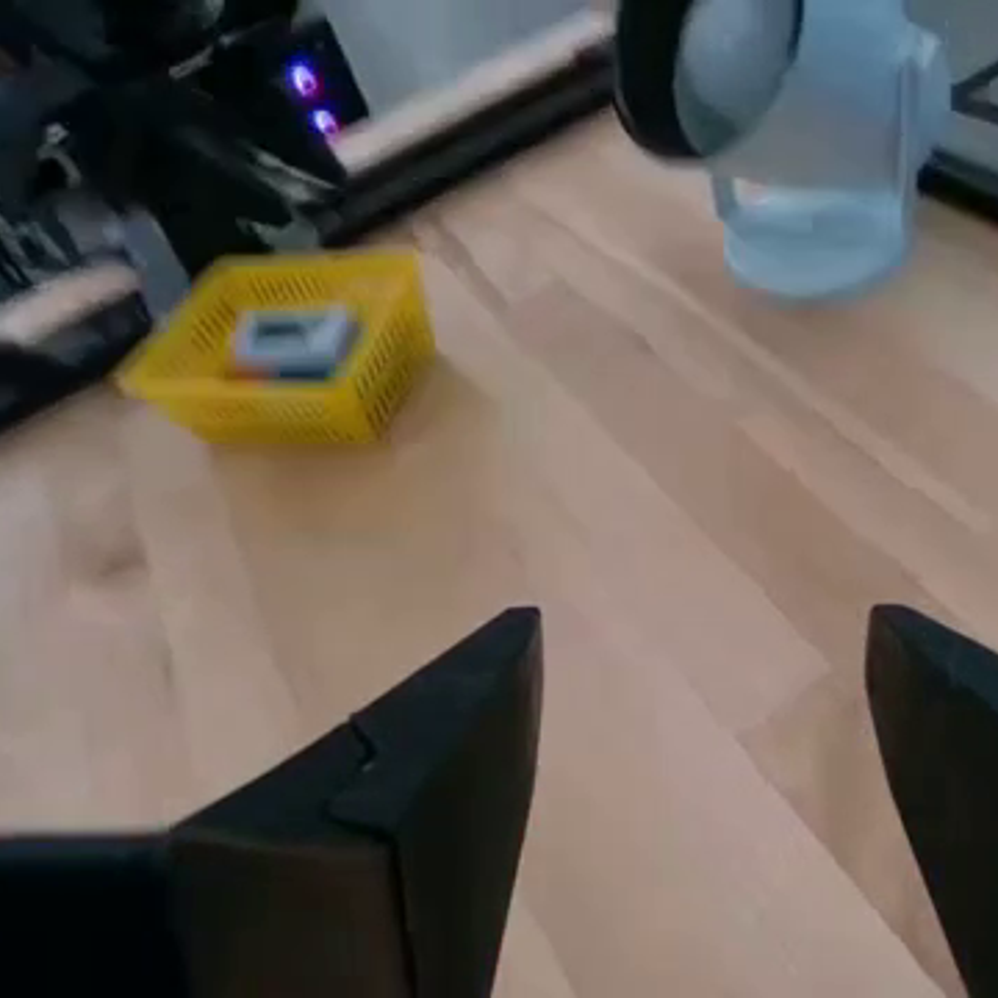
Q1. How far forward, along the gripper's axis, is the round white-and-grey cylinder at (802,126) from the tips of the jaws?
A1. ~33.3 cm

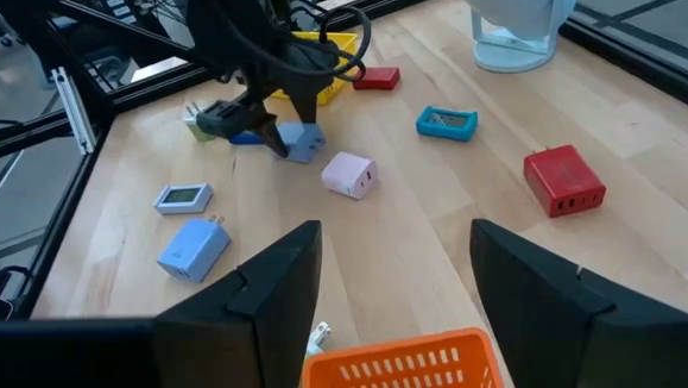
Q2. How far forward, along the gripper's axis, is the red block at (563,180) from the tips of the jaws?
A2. ~21.0 cm

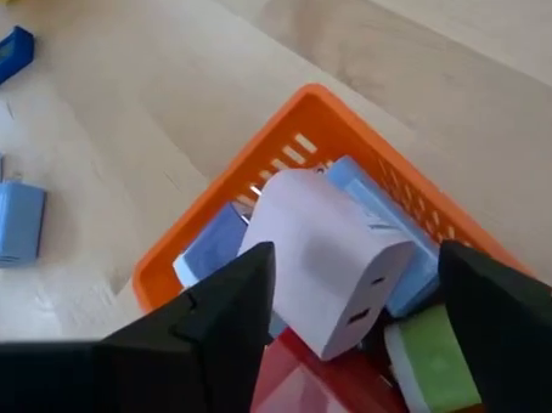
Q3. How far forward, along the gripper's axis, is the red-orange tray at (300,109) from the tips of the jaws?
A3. ~5.8 cm

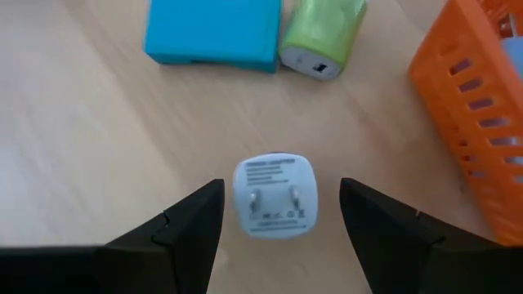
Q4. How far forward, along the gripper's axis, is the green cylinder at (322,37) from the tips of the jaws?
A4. ~1.7 cm

